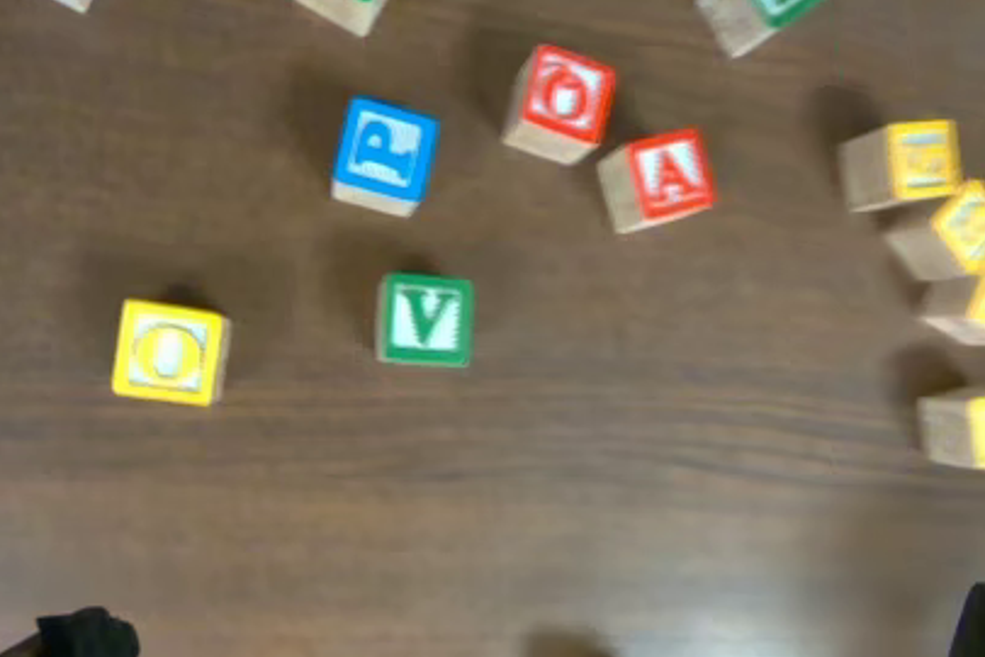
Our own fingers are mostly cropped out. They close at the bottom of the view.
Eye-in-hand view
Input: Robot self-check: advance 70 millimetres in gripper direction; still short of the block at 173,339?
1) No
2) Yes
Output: 2) Yes
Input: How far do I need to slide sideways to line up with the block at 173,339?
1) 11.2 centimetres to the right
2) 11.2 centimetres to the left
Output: 2) 11.2 centimetres to the left
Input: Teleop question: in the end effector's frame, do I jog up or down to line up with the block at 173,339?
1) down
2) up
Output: 1) down
